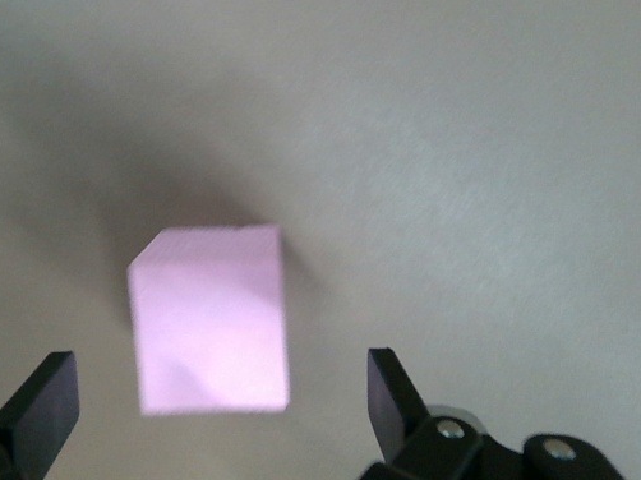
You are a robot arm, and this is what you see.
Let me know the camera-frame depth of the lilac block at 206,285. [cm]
Its depth is about 19.8 cm.
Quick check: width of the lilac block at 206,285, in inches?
Around 2.4 in across.
